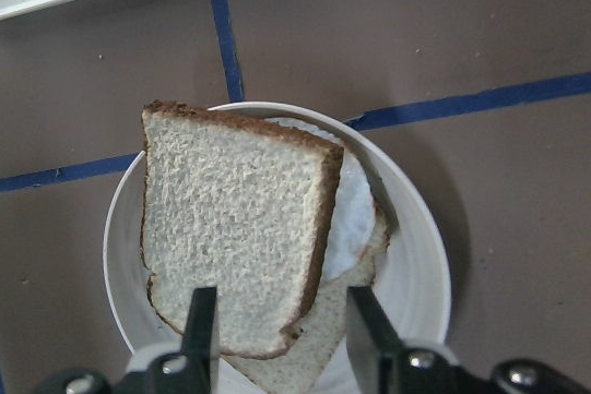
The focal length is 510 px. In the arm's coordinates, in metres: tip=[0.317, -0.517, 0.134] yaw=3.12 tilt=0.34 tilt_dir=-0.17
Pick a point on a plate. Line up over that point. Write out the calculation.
Plate: at (412, 281)
Spot straight below the gripper: (332, 236)
Error right in the picture ≈ 0.037 m
Error up in the picture ≈ -0.030 m
Picture right, in the arm's axes = (cos(yaw), sin(yaw)) = (cos(3.12), sin(3.12)) = (-1.000, 0.022)
Picture up, in the arm's axes = (-sin(yaw), cos(yaw)) = (-0.022, -1.000)
Move = error right * picture right + error up * picture up = 0.037 * (-1.000, 0.022) + (-0.030) * (-0.022, -1.000) = (-0.036, 0.031) m
Target = tip + move = (0.317, -0.517) + (-0.036, 0.031) = (0.281, -0.486) m
Distance to move = sqrt((-0.036)^2 + 0.031^2) = 0.048 m
Lined up to begin with (within 0.02 m)? 0.048 >= 0.02, so no
